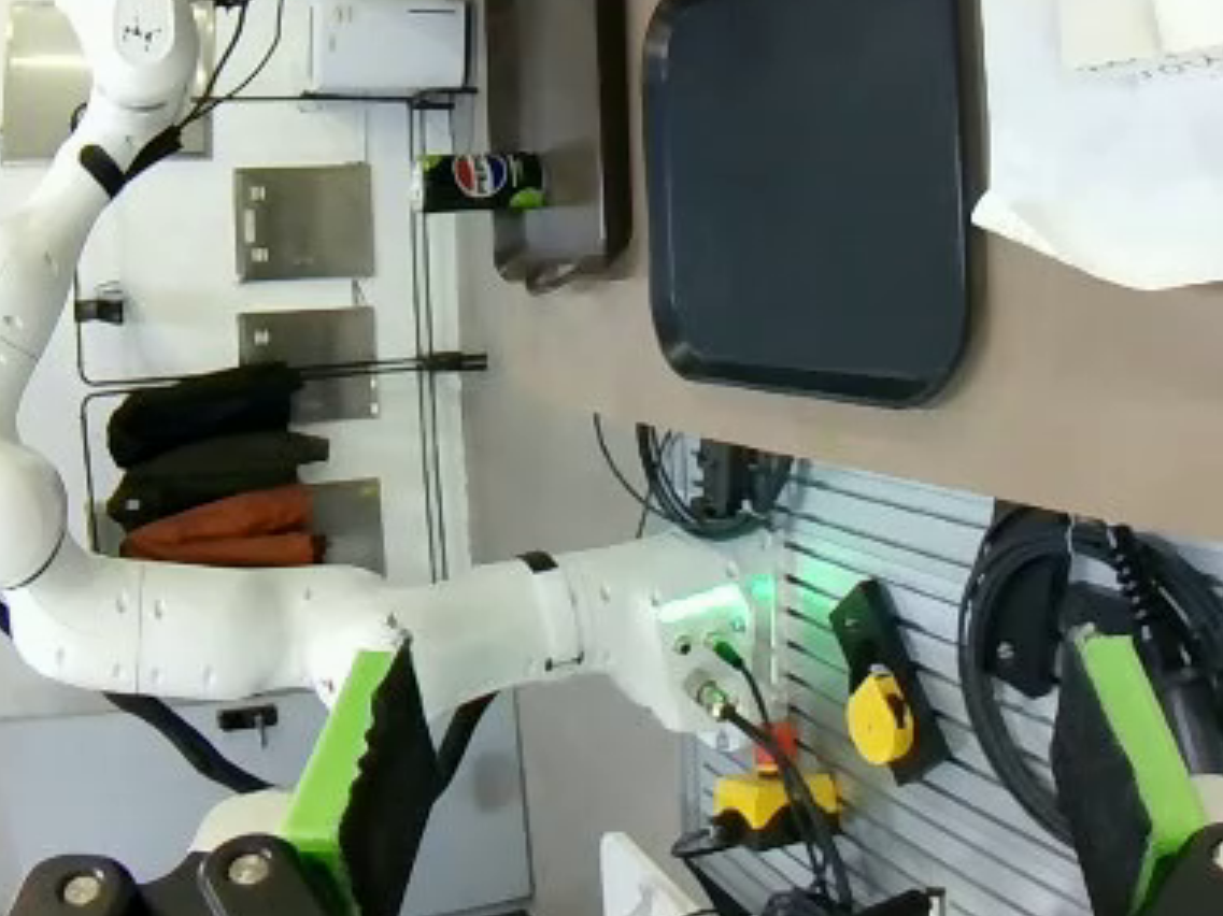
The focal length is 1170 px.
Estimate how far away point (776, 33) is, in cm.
67.9
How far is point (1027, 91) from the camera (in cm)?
44.9
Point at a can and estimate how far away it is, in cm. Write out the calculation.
Position in the image: (450, 185)
Edge pixels: (413, 184), (542, 179)
Size in pixels = sqrt((542 - 413)^2 + (184 - 179)^2) = 129 px
Physical size: about 11.7 cm
Depth = focal length * physical size / size in pixels = 1170 * 11.7 / 129 = 106.1 cm
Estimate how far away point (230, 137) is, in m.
4.354
